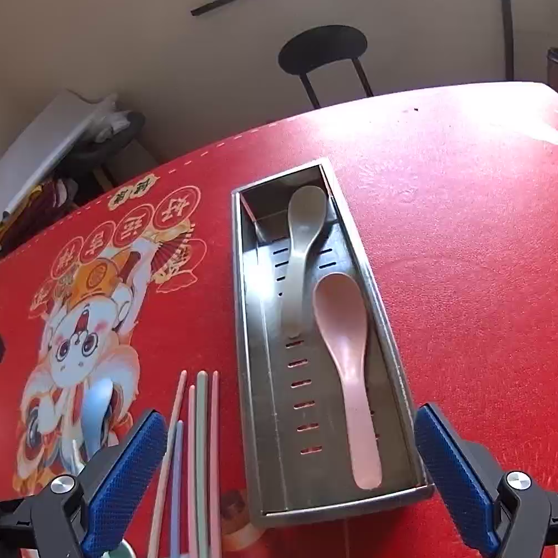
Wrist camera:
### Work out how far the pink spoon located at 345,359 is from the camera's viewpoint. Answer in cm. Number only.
22.0

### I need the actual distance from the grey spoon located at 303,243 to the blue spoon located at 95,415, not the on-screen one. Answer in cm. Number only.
23.7

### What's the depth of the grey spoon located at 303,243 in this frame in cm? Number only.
28.2

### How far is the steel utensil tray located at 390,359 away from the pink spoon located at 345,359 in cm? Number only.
4.1

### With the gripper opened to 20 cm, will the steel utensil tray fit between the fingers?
Yes

